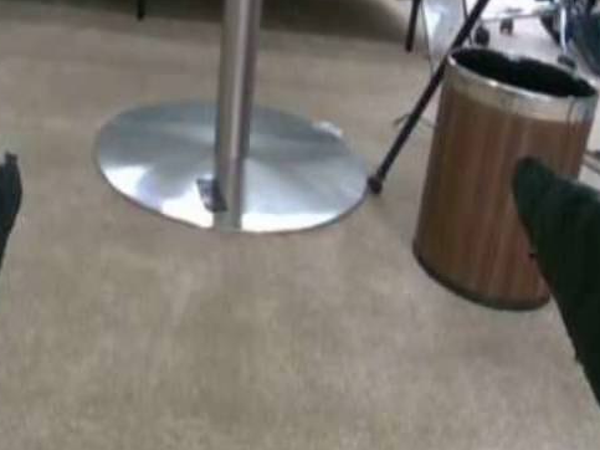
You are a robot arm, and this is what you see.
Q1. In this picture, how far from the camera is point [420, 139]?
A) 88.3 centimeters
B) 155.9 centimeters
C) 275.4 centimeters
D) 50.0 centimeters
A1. B) 155.9 centimeters

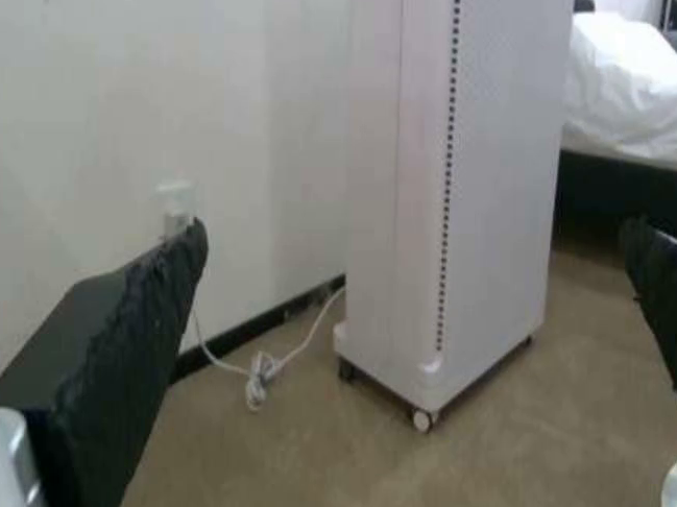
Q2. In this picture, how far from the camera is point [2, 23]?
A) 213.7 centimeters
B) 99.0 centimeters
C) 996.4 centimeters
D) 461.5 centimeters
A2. B) 99.0 centimeters

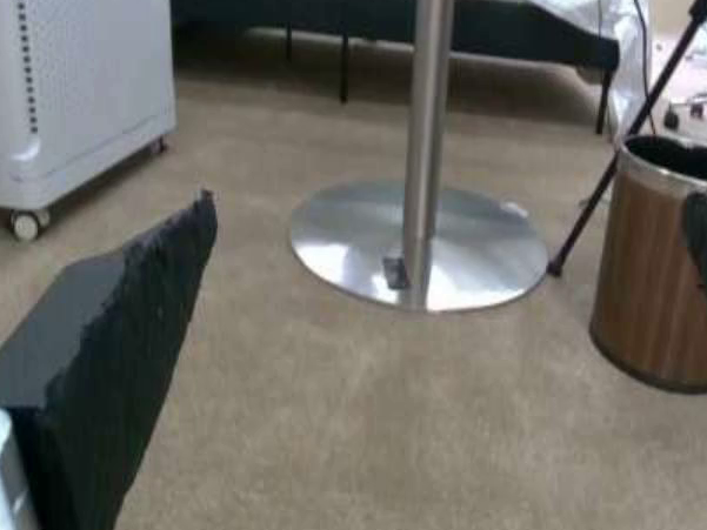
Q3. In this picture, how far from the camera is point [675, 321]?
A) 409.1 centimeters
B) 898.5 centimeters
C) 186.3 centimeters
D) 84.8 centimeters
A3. D) 84.8 centimeters

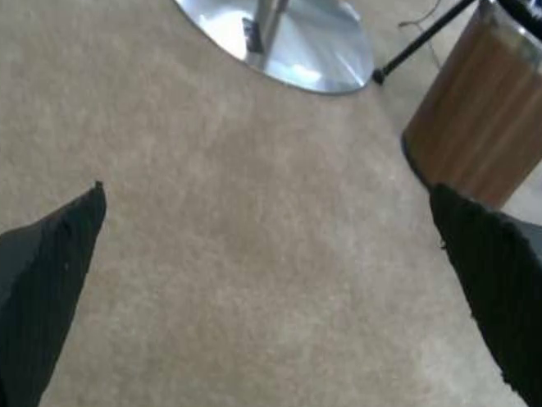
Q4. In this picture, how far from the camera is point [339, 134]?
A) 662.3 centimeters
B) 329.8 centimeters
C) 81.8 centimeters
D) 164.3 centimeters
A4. C) 81.8 centimeters

